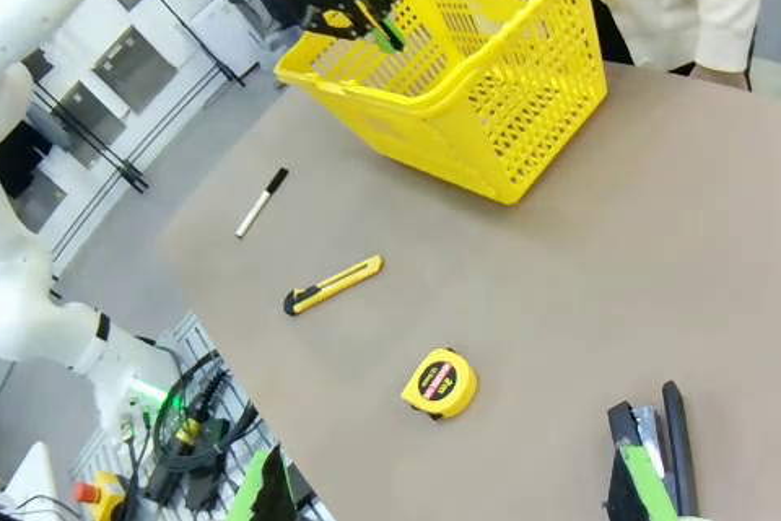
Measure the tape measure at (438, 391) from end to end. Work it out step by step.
Real size: about 5.8 cm
Edges: (425, 412), (461, 358)
Apparent size = sqrt((461 - 425)^2 + (412 - 358)^2) = 65 px
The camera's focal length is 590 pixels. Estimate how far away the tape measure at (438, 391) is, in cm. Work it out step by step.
Distance from the camera = focal length * real size / apparent size = 590 * 5.8 / 65 = 52.6 cm
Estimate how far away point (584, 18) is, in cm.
54.9
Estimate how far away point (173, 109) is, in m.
4.114
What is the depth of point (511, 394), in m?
0.503
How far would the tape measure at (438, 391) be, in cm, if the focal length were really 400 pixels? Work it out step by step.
Distance from the camera = focal length * real size / apparent size = 400 * 5.8 / 65 = 35.7 cm
